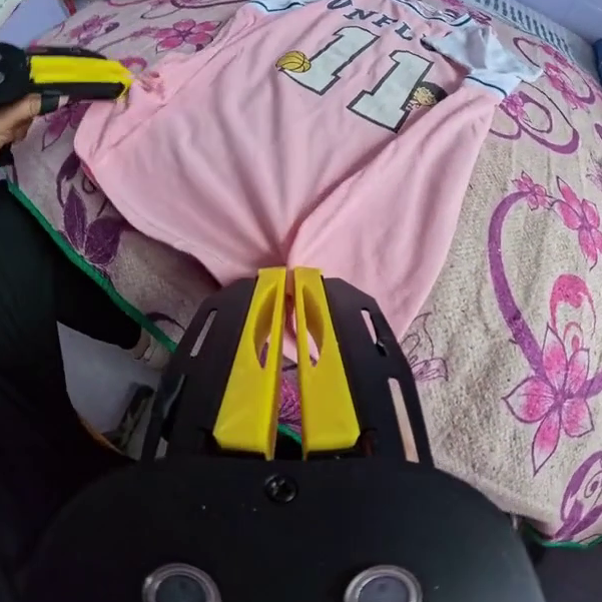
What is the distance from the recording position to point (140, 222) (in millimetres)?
232

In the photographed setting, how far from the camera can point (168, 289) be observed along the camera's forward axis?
0.770 feet

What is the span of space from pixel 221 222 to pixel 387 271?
149 millimetres

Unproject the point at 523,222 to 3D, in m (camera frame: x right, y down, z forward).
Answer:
(0.249, -0.079, 0.252)

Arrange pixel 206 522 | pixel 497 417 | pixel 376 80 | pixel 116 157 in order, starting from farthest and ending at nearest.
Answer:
pixel 376 80 → pixel 116 157 → pixel 497 417 → pixel 206 522

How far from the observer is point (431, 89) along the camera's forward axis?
0.304 metres

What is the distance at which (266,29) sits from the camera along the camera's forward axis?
0.323 metres

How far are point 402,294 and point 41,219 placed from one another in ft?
1.403

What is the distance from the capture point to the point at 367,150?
266mm

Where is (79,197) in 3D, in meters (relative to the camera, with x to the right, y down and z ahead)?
(-0.256, -0.114, 0.251)

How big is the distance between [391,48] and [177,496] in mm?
549

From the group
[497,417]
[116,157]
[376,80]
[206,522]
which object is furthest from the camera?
[376,80]

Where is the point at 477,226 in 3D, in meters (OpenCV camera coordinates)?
(0.177, -0.069, 0.246)

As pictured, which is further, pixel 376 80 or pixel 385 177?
pixel 376 80

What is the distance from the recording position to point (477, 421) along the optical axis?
20.8cm

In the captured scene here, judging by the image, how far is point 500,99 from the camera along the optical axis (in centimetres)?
29.4

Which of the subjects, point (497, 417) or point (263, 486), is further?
point (497, 417)

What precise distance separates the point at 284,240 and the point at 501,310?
0.205 m

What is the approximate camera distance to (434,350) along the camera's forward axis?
220mm

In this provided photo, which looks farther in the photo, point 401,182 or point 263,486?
point 401,182

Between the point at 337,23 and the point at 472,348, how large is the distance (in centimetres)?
53.4

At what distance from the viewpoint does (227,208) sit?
23.9 cm

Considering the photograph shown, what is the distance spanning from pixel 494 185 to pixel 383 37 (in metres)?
0.327
